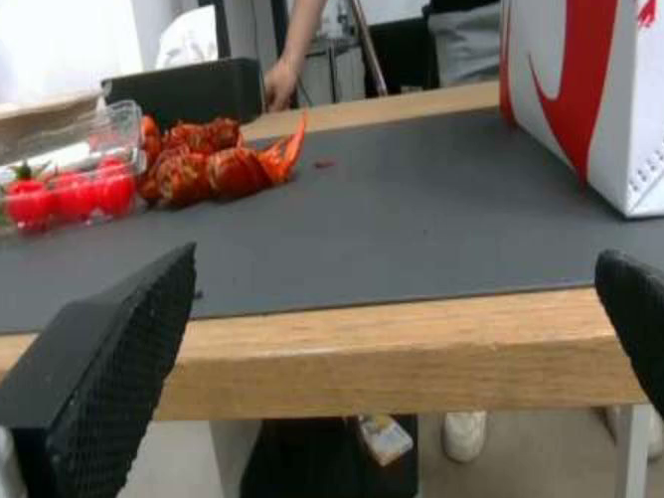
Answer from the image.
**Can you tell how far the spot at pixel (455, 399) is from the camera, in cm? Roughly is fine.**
Approximately 17 cm.

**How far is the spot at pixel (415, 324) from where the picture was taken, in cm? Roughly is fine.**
Estimated at 18 cm.

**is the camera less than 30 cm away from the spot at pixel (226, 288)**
yes

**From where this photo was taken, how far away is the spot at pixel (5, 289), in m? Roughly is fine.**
About 0.29 m.

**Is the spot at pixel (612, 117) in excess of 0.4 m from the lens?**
no

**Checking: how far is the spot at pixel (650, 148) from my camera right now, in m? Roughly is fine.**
That's 0.21 m.

